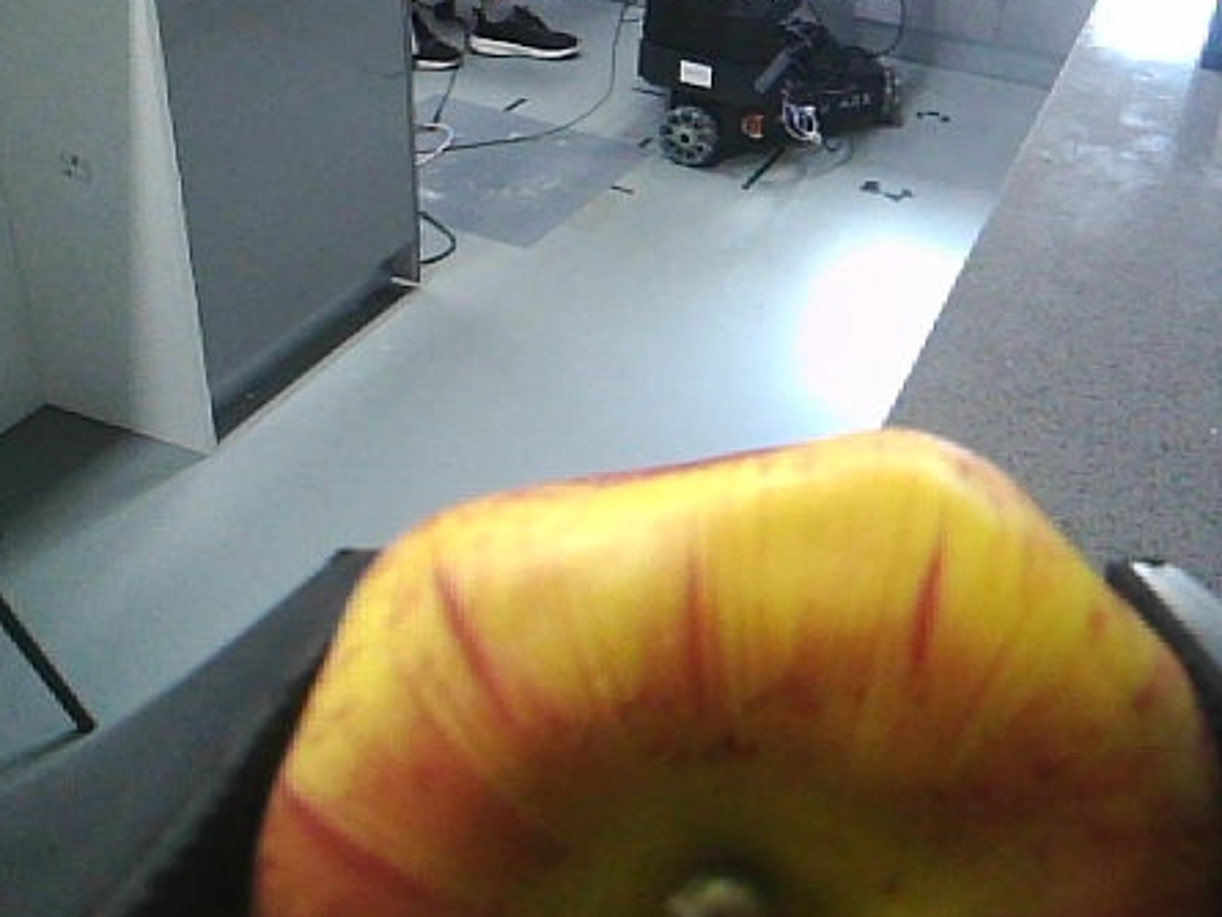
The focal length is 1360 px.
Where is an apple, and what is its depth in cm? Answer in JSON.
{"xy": [792, 728], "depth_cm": 8.4}
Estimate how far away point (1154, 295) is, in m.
1.11
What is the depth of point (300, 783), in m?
0.09
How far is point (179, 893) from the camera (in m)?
0.07
